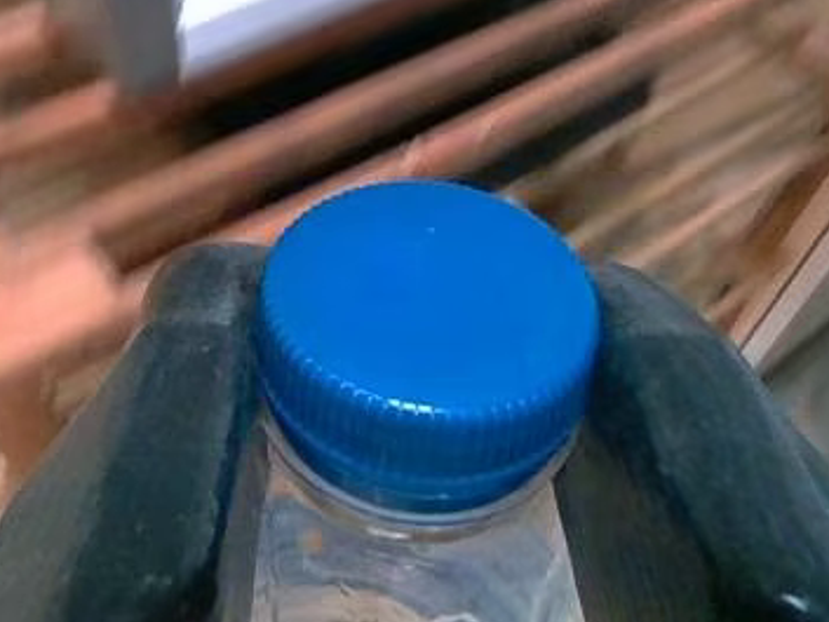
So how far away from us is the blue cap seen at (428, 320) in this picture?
approximately 7.8 centimetres

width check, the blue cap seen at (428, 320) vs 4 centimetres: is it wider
no

